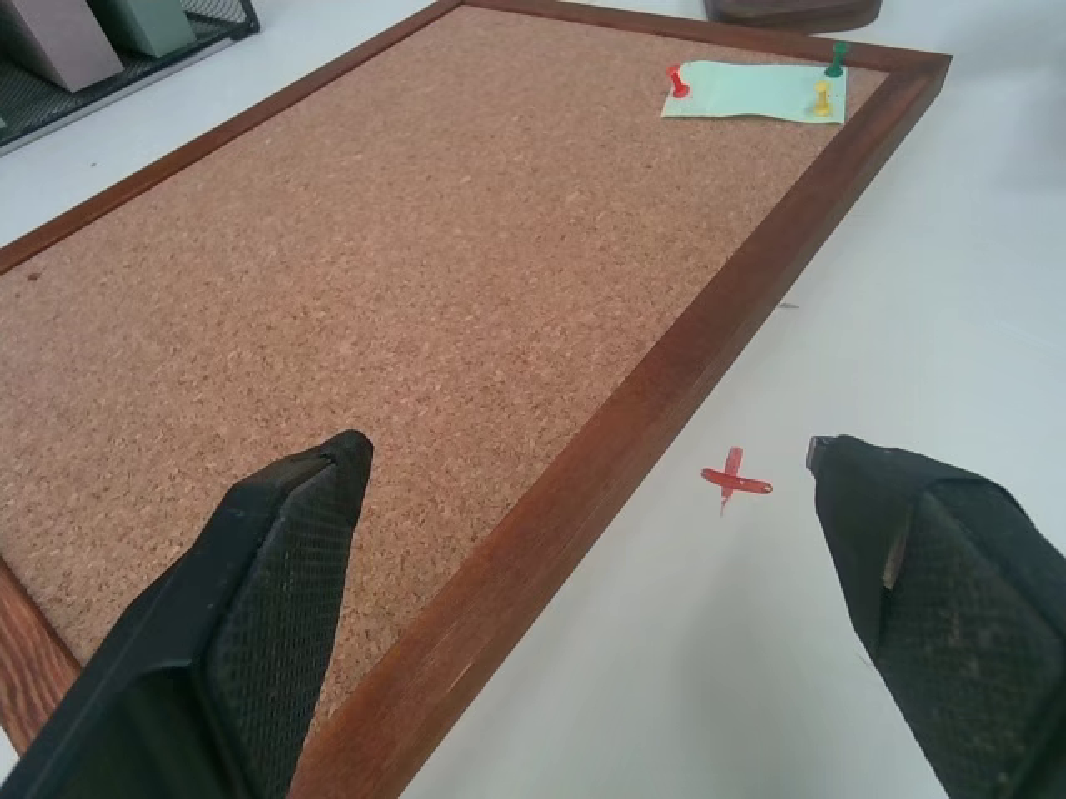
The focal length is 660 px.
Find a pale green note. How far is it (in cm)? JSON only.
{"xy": [723, 90], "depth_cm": 28.8}
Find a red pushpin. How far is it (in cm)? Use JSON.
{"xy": [675, 70], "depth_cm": 30.8}
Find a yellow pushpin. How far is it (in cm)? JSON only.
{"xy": [823, 109], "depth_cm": 26.8}
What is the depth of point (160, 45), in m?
0.43
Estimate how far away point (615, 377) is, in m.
0.19
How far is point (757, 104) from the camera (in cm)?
27.7
